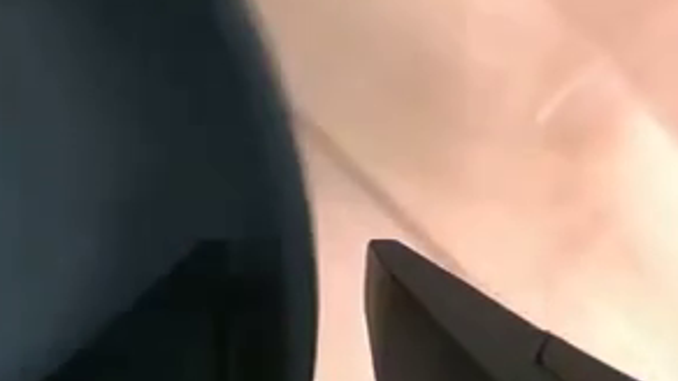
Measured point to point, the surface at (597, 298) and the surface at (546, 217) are 21 mm apart.
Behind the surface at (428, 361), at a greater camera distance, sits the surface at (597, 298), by 73 mm.
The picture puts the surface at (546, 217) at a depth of 154 mm.
